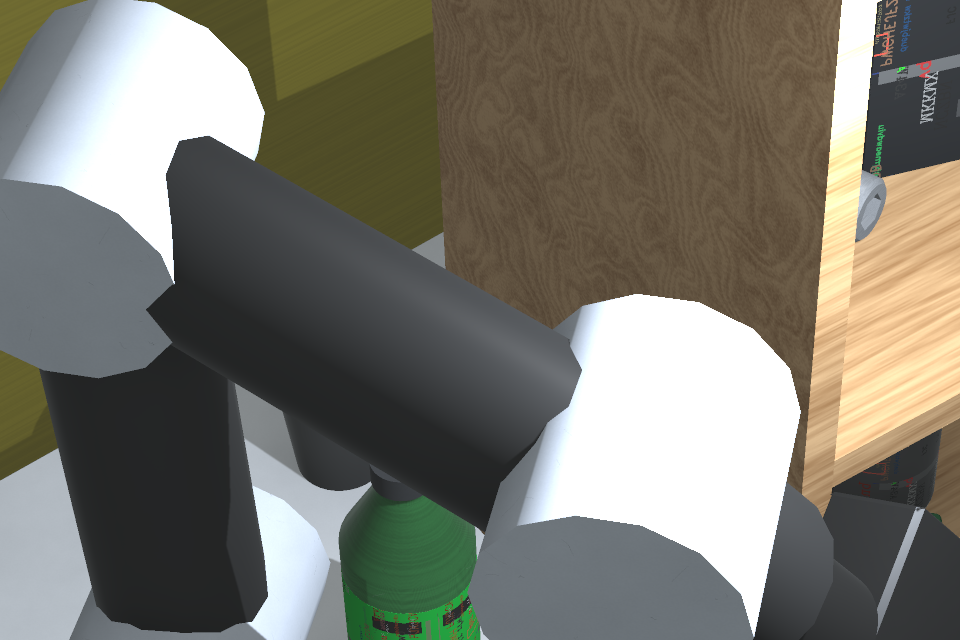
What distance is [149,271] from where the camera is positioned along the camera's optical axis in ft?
3.142

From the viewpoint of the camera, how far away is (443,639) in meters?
1.300

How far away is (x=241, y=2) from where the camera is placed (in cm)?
170.2

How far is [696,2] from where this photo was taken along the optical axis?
1028mm

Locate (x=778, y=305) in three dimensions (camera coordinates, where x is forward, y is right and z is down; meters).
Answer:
(1.071, 0.118, -0.006)

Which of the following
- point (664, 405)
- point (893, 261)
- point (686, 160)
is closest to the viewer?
point (664, 405)

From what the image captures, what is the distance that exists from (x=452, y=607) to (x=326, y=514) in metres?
0.197

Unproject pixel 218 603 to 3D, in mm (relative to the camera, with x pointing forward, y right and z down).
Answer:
(1129, -109, 118)

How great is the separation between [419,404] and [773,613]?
14.4cm

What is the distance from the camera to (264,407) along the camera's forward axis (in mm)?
1528

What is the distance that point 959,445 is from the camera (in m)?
1.470

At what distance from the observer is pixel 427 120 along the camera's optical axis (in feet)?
6.179

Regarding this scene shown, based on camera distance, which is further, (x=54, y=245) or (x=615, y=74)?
(x=615, y=74)

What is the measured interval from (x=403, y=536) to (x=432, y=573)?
2.3 centimetres

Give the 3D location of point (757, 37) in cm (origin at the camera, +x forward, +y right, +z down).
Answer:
(100.0, 10.2, -10.4)

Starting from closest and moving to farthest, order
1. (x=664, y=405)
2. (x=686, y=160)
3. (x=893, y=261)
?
(x=664, y=405)
(x=686, y=160)
(x=893, y=261)

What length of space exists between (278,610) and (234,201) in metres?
0.265

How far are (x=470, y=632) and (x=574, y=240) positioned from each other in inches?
8.71

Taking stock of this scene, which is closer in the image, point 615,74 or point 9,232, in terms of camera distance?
point 9,232

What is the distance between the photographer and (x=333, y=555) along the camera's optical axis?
4.752 feet

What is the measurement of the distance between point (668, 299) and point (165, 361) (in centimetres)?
20.5

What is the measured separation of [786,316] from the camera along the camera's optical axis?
3.508ft
